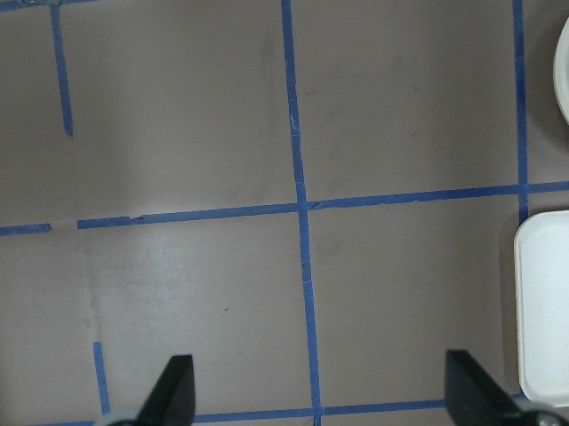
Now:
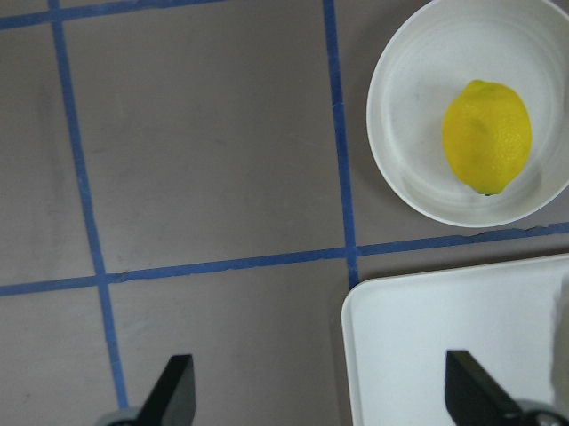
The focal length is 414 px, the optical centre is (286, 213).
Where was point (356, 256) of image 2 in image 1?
[528, 193]
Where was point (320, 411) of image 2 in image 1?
[485, 334]
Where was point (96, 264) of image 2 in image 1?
[299, 192]
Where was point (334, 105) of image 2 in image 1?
[517, 59]
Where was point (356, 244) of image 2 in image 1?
[528, 182]
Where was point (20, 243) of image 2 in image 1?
[234, 172]
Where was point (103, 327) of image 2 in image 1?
[299, 250]
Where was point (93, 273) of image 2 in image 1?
[296, 201]
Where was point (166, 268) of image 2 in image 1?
[359, 198]
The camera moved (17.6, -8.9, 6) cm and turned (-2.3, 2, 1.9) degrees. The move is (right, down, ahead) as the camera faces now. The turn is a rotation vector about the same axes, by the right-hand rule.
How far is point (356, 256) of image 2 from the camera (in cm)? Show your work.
Same point in image 1: (528, 193)
Lens distortion: small
Without the rotation = (528, 193) rotated by (2.3, -2, -1.9) degrees = (509, 169)
Shift in x = 509 - 356 = 153 px
Pixels from centre = 509 - 286 = 223 px
Depth = (focal length * move right - pixels from centre * move ahead) / shift = (414 * 17.6 - 223 * 6) / 153 = (7286.4 - 1338) / 153 = 5948.4 / 153 = 38.9 cm
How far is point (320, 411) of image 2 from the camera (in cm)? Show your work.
Same point in image 1: (485, 334)
Lens distortion: small
Without the rotation = (485, 334) rotated by (2.3, -2, -1.9) degrees = (469, 308)
Shift in x = 469 - 320 = 149 px
Pixels from centre = 469 - 286 = 183 px
Depth = (focal length * move right - pixels from centre * move ahead) / shift = (414 * 17.6 - 183 * 6) / 149 = (7286.4 - 1098) / 149 = 6188.4 / 149 = 41.5 cm
